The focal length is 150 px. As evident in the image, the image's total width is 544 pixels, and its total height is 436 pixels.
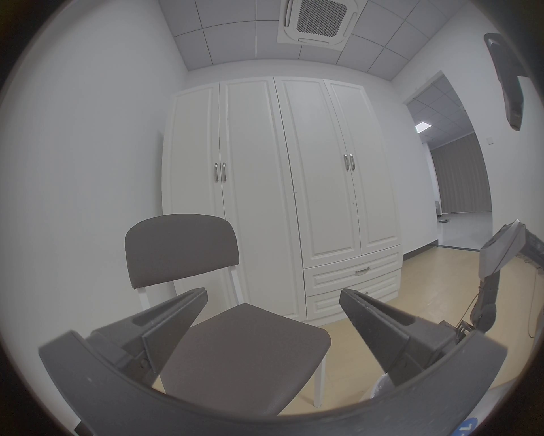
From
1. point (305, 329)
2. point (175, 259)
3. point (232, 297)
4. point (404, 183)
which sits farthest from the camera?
point (404, 183)

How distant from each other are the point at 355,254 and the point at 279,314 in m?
0.601

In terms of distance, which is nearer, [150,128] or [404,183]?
[150,128]

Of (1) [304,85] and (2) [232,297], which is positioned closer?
(2) [232,297]

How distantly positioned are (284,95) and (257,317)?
1.244 meters

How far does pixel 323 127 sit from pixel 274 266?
3.038 feet

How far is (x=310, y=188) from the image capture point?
2.706ft

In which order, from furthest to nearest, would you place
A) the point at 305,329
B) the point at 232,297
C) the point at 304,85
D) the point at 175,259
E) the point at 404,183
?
the point at 404,183 > the point at 304,85 > the point at 232,297 > the point at 175,259 > the point at 305,329

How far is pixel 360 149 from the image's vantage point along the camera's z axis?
0.854 metres

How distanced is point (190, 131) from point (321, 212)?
38.08 inches

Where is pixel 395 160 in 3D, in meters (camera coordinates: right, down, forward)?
(1.612, -0.755, 1.480)

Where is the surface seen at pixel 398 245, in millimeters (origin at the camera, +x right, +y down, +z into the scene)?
(929, 197, 857)

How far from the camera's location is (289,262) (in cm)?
81.0

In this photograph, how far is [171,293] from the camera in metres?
0.905

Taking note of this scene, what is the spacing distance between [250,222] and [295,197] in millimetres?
291

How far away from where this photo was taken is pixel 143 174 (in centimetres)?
80.7

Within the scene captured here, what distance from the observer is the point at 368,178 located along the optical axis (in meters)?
0.853

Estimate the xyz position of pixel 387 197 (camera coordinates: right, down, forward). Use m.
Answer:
(0.810, -0.148, 0.861)

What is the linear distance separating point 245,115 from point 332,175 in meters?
0.667

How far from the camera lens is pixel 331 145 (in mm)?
840

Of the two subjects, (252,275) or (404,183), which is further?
(404,183)

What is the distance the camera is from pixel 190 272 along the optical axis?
0.413 m

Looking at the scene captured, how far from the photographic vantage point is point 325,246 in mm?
825
